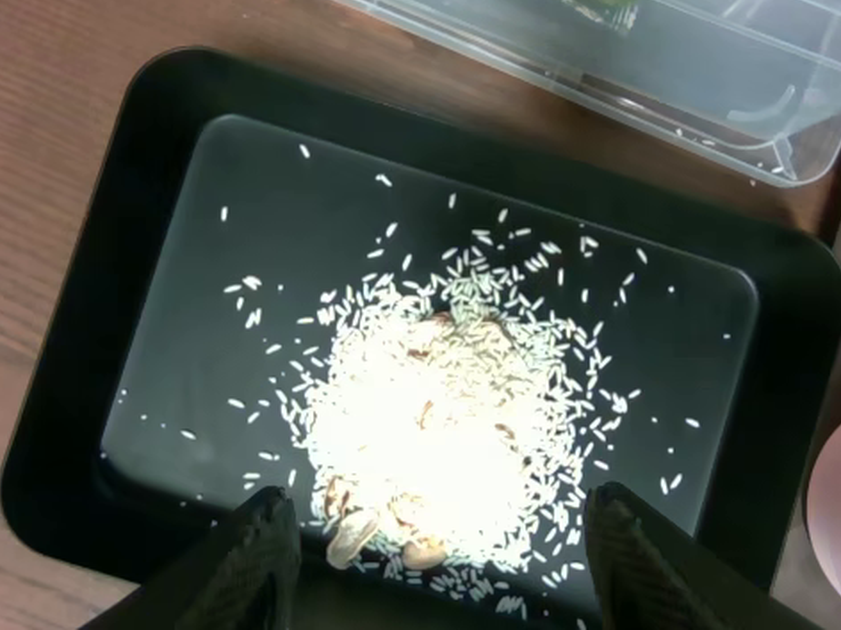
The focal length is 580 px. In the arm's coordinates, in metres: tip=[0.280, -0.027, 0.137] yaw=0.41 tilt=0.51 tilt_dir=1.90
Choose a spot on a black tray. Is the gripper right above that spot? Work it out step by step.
Black tray: pixel (722, 333)
Spot straight below the gripper: (416, 412)
Offset right in the image: about 0.128 m
Offset up in the image: about 0.034 m
Image right, in the arm's axes = (cos(yaw), sin(yaw)) = (cos(0.41), sin(0.41)) = (0.917, 0.399)
Image up, in the arm's axes = (-sin(yaw), cos(yaw)) = (-0.399, 0.917)
Move = offset right * image right + offset up * image up = 0.128 * (0.917, 0.399) + 0.034 * (-0.399, 0.917) = (0.104, 0.082) m
Goal = tip + move = (0.280, -0.027) + (0.104, 0.082) = (0.384, 0.055) m
Distance to move = sqrt(0.104^2 + 0.082^2) = 0.132 m
Lined up (within 0.02 m)? 0.132 >= 0.02, so no
